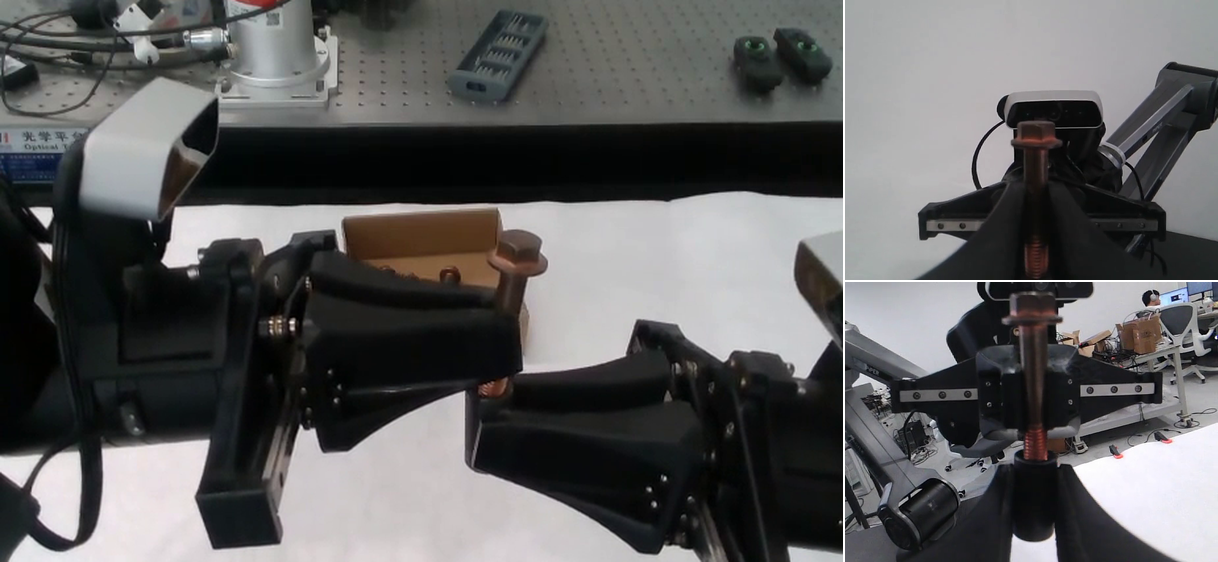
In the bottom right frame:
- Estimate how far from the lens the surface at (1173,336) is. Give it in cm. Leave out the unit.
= 335.5
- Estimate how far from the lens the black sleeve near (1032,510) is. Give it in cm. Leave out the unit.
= 10.3
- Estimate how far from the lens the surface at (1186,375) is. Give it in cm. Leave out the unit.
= 416.2
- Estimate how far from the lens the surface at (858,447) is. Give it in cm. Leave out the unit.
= 45.7
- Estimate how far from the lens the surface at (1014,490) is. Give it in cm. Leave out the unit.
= 10.4
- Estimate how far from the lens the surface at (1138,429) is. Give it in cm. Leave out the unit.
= 280.4
